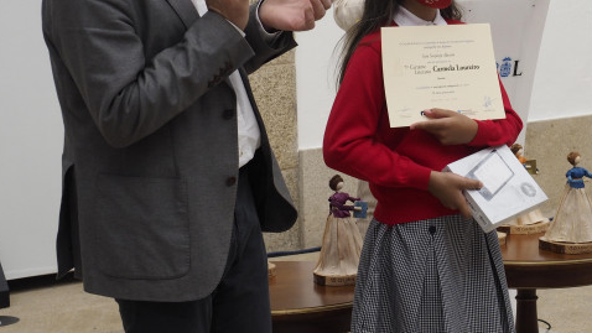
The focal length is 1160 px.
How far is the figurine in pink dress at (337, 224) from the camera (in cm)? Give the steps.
Endpoints: (341, 176), (321, 286)
True size ≈ 32.1 cm
Apparent size = sqrt((341 - 321)^2 + (286 - 176)^2) = 112 px
Depth = focal length * true size / apparent size = 1160 * 32.1 / 112 = 332.5 cm
